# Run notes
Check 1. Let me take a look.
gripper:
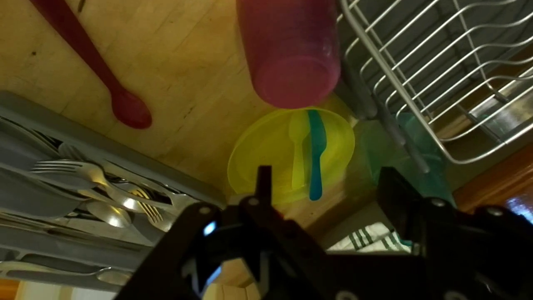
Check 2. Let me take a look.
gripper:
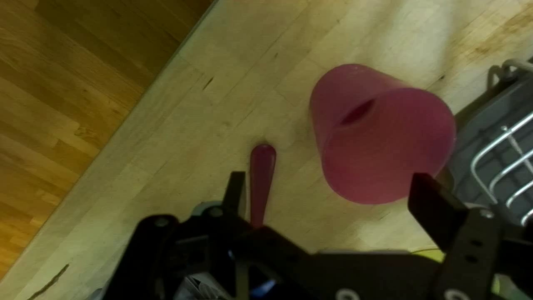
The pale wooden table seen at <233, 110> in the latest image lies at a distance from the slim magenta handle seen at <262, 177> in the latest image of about 6.6 centimetres.
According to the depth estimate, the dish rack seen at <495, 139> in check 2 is 21.3 centimetres from the camera.
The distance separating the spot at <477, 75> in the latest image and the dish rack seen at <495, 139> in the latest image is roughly 6.0 centimetres.
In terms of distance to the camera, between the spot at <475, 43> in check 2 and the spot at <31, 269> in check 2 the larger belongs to the spot at <31, 269> in check 2.
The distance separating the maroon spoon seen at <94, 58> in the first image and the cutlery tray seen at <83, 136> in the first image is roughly 7.8 centimetres.
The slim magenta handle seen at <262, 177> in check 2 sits 26.9 centimetres from the camera.
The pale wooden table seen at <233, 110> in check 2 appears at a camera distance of 24.0 centimetres.
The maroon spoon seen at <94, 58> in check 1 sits 27.6 centimetres from the camera.
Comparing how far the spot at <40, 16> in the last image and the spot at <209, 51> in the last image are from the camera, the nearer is the spot at <209, 51> in the last image.
